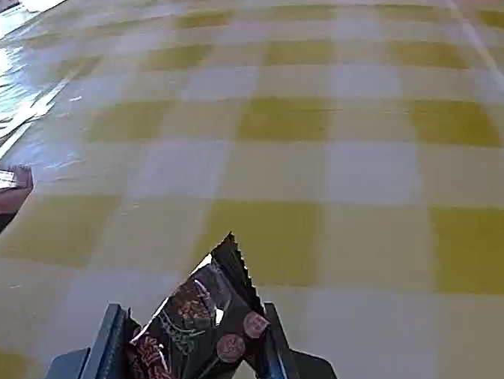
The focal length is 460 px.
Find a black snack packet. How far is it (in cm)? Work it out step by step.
Pixel: (192, 359)
Edge pixels: (151, 320), (232, 377)
Apparent size = sqrt((232 - 151)^2 + (377 - 320)^2) = 99 px
Actual size: about 2.4 cm
Depth = focal length * actual size / apparent size = 460 * 2.4 / 99 = 11.2 cm
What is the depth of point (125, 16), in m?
0.571
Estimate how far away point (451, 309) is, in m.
0.167
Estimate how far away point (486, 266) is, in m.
0.178
